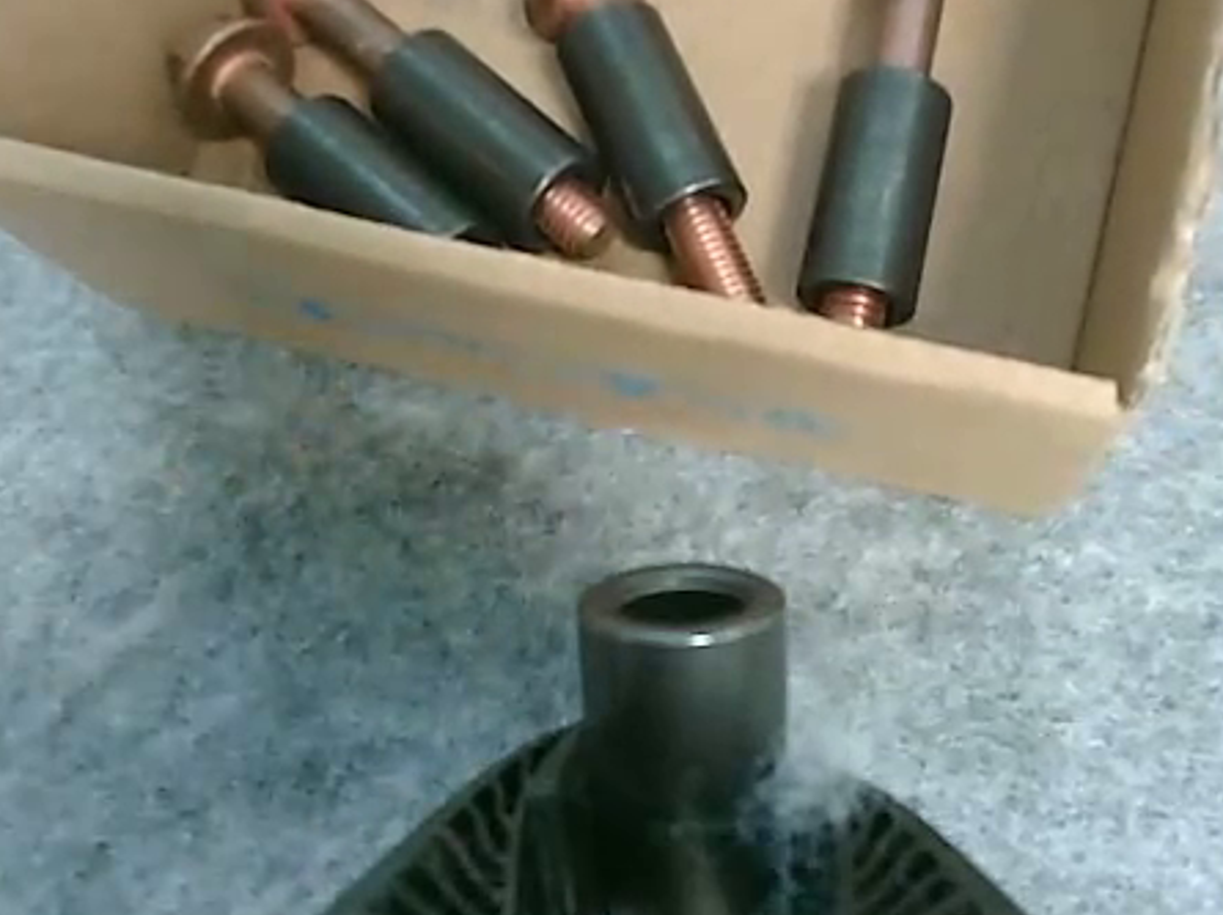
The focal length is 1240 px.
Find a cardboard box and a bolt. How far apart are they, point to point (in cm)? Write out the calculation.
Cardboard box: pixel (1081, 56), depth ~ 19.2 cm
Bolt: pixel (641, 105), depth ~ 18.0 cm
Offset across the image ~ 6.8 cm
Depth offset = 19.2 - 18.0 = 1.2 cm
Total distance = sqrt(offset across the image**2 + depth offset**2) = sqrt(6.8**2 + 1.2**2) = 6.9 cm
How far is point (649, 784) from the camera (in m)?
0.099
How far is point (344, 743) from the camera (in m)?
0.184
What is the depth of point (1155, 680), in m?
0.177
